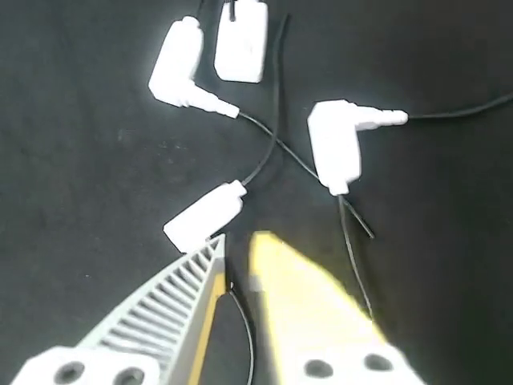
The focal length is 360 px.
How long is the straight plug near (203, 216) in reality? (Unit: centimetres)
5.7
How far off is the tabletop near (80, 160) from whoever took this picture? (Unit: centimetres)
26.5
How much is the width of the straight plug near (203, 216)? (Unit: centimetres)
2.3
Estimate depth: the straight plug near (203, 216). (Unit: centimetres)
22.6
